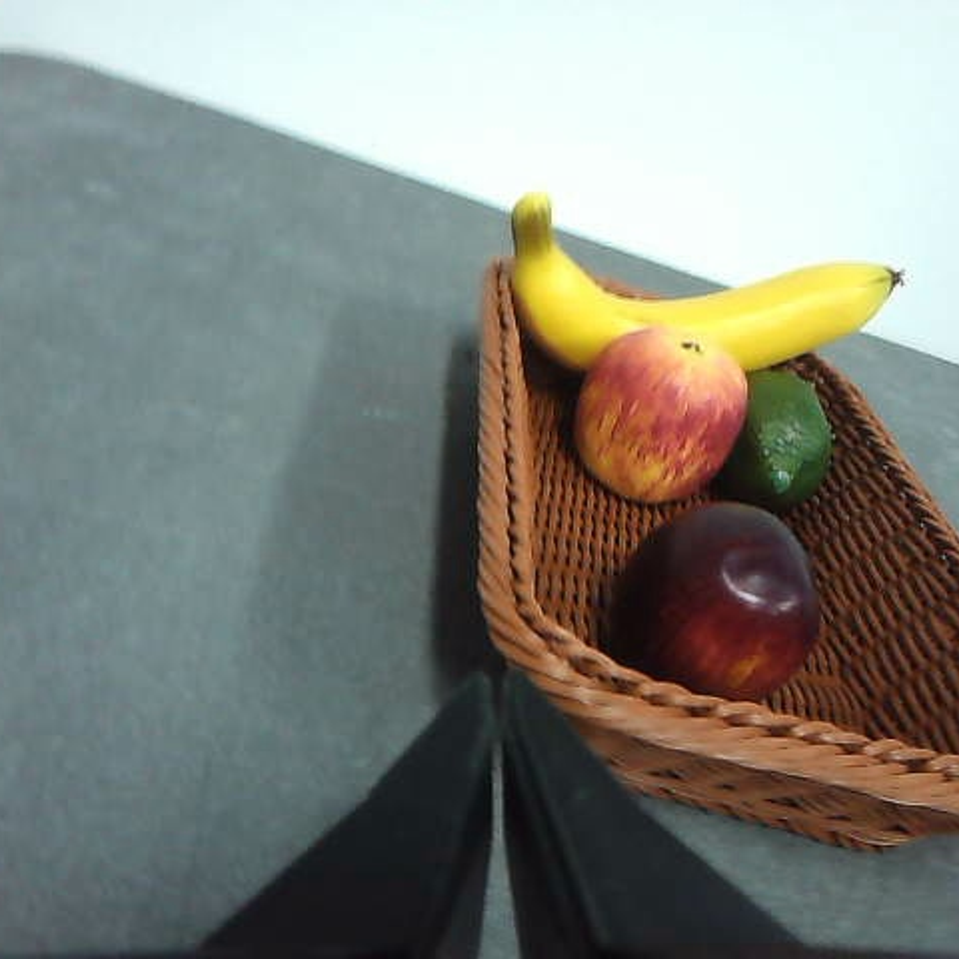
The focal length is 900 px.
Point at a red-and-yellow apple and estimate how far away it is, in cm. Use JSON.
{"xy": [658, 418], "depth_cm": 36.2}
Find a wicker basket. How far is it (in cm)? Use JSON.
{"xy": [926, 720], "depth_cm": 31.4}
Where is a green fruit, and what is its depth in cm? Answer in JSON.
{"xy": [778, 460], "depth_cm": 39.4}
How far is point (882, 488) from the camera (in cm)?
39.3
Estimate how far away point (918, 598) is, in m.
0.35
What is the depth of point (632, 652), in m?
0.29
